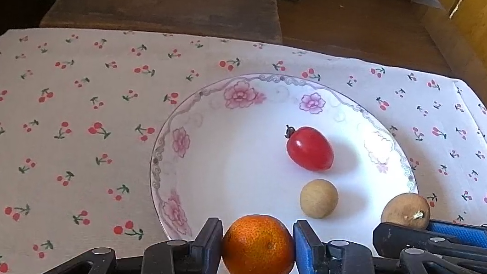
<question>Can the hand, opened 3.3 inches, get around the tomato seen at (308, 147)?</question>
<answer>Yes</answer>
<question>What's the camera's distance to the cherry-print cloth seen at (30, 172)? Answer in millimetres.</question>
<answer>About 205 millimetres</answer>
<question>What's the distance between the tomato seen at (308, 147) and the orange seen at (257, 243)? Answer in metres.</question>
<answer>About 0.120 metres</answer>
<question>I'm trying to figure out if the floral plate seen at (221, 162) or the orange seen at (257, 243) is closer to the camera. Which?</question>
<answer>The orange</answer>
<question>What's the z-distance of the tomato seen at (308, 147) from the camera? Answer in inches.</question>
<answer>About 9.5 inches</answer>
